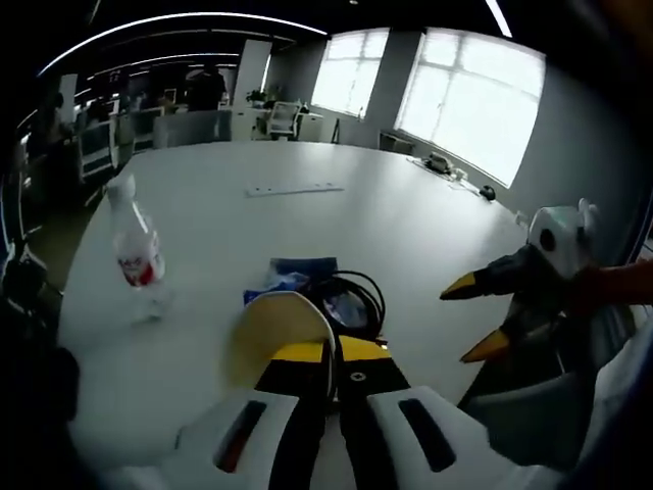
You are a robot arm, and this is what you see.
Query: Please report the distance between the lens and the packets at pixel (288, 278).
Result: About 26 centimeters.
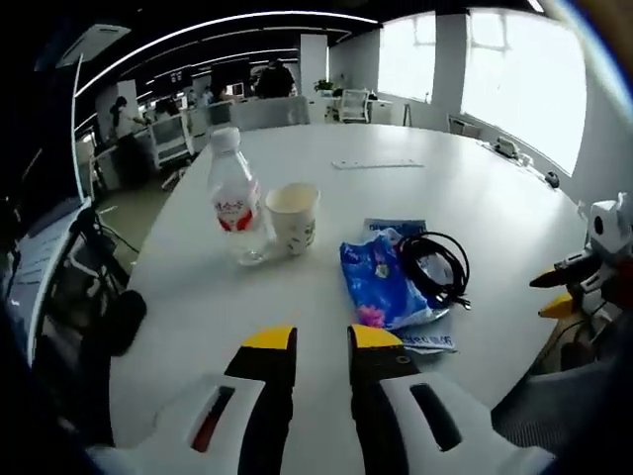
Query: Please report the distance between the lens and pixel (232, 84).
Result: About 233 centimeters.
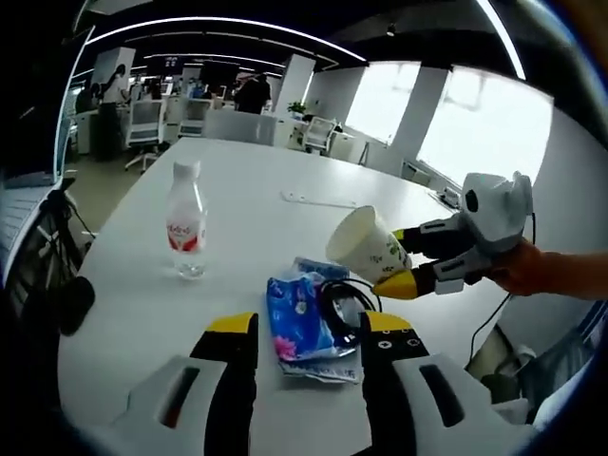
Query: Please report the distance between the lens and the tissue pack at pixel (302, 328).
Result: About 24 centimeters.
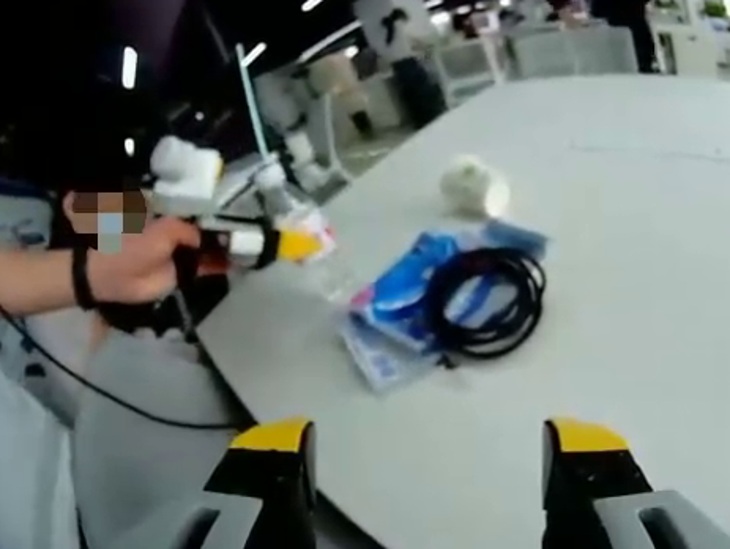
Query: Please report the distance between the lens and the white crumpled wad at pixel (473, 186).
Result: About 37 centimeters.
